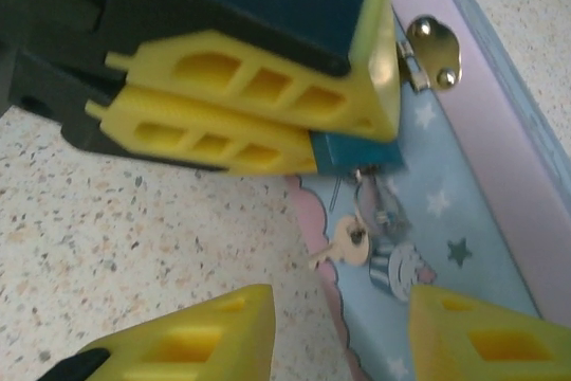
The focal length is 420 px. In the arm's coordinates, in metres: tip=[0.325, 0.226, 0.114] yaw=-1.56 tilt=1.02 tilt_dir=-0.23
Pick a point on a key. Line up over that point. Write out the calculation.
Key: pixel (349, 247)
Spot straight below the gripper: (256, 342)
Gap right in the picture ≈ 0.011 m
Gap up in the picture ≈ 0.021 m
Picture right, in the arm's axes = (cos(yaw), sin(yaw)) = (cos(-1.56), sin(-1.56)) = (0.011, -1.000)
Picture up, in the arm's axes = (-sin(yaw), cos(yaw)) = (1.000, 0.011)
Move = gap right * picture right + gap up * picture up = 0.011 * (0.011, -1.000) + 0.021 * (1.000, 0.011) = (0.021, -0.011) m
Target = tip + move = (0.325, 0.226) + (0.021, -0.011) = (0.346, 0.215) m
Distance to move = sqrt(0.021^2 + (-0.011)^2) = 0.024 m
Lined up before moving (within 0.02 m)? 0.024 >= 0.02, so no
